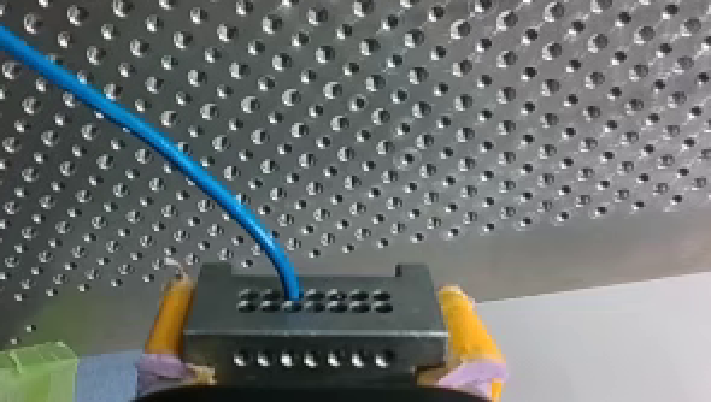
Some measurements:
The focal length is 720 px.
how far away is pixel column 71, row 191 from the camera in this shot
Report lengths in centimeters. 37.3 cm
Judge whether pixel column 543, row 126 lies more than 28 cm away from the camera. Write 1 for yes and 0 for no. 1
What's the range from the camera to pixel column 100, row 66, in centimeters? 32.2 cm
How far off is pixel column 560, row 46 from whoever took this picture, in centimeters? 33.5 cm
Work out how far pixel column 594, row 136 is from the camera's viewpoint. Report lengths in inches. 14.7 in
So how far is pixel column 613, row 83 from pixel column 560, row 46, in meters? 0.036 m
